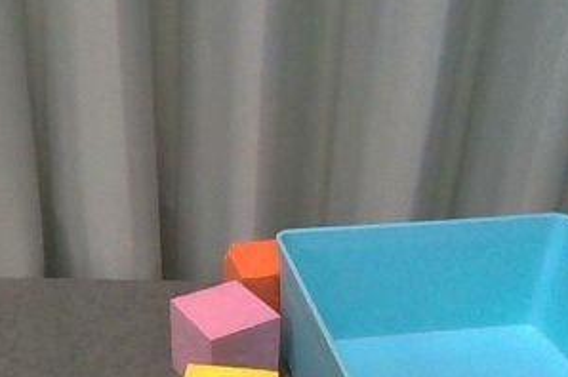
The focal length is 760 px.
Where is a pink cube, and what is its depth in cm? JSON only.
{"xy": [223, 326], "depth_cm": 52.3}
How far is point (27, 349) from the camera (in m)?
0.61
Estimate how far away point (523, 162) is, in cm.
66.9
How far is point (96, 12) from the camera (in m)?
0.60
